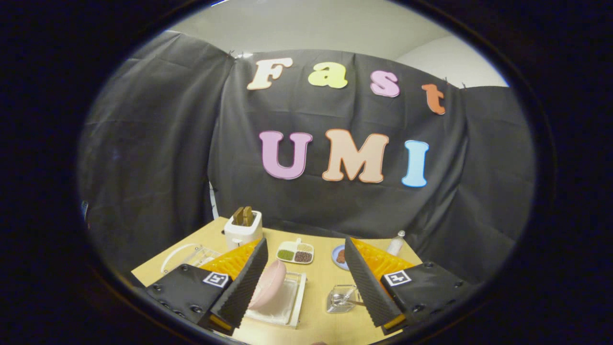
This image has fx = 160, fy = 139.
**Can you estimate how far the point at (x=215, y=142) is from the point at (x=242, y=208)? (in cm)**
53.3cm

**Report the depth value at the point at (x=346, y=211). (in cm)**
87.1cm

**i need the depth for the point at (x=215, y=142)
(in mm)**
821mm

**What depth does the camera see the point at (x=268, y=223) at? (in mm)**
939mm

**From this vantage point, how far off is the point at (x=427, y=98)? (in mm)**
691mm

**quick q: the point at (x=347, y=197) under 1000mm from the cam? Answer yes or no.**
Yes

